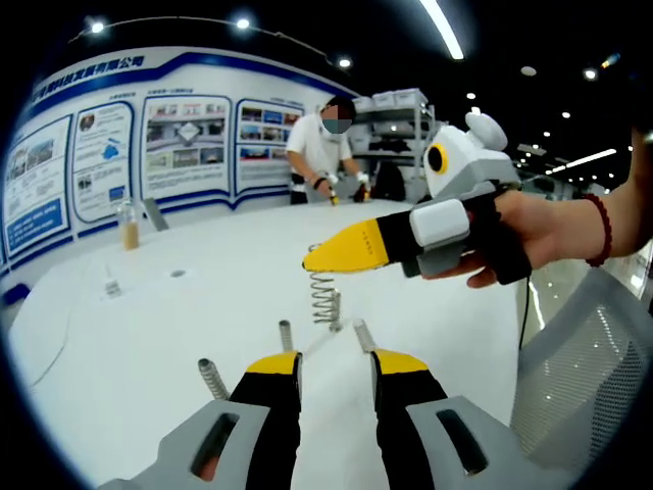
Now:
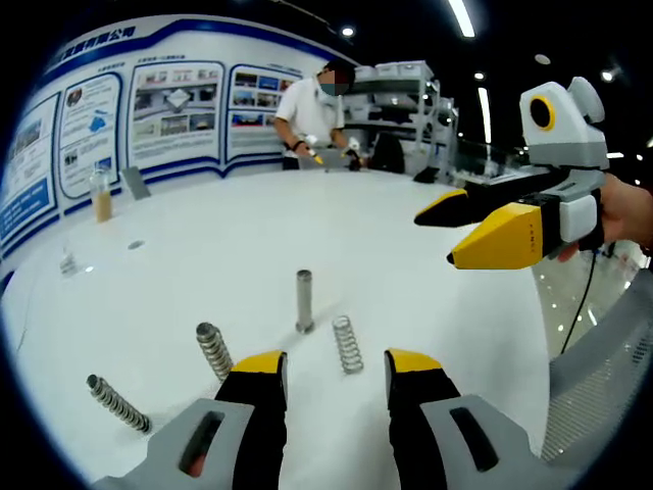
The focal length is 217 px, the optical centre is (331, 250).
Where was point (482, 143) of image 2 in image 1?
hidden
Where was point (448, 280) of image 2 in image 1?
[437, 291]
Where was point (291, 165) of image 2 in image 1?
[300, 199]
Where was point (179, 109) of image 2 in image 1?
[189, 143]
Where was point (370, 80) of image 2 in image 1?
[369, 111]
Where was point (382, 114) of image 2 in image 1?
[381, 144]
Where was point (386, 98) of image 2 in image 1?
[385, 126]
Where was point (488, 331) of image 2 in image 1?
[466, 324]
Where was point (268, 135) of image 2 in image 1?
[275, 168]
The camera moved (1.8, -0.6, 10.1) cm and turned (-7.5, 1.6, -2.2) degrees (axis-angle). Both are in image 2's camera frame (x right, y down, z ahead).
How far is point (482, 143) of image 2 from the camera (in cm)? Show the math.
In image 1: hidden, so can't triangulate
Depth by eye ~ 352.1 cm
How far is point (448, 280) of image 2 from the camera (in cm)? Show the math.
In image 1: (437, 291)
Lens distortion: too large to triangulate
Depth by eye ~ 26.6 cm
